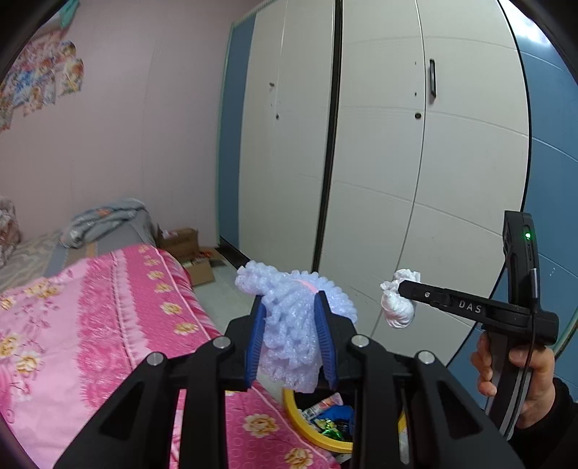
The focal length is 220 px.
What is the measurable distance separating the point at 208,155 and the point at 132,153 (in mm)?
627

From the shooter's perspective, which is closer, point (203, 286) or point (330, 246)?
point (330, 246)

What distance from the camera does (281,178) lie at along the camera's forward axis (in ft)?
3.63

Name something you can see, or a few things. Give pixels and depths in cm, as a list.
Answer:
- crumpled foam wrap (293, 325): 11.7 cm

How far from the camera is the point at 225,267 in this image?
178.2 centimetres

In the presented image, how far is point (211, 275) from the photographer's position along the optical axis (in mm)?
1570

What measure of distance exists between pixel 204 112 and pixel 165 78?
1.492 feet

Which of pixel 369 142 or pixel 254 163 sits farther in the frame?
pixel 254 163

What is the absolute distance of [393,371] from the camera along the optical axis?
0.216ft

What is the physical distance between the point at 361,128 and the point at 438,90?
0.33 meters

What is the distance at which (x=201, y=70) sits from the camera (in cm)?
122.9

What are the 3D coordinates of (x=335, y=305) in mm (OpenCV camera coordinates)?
(29, 38, 136)

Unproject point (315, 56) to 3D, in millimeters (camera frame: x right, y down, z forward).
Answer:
(123, -874, 737)

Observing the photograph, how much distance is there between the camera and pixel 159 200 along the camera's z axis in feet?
4.83

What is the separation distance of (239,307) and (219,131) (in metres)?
1.35

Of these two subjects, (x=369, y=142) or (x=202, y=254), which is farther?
(x=202, y=254)

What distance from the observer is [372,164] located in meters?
0.72

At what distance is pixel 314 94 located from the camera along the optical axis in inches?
32.30
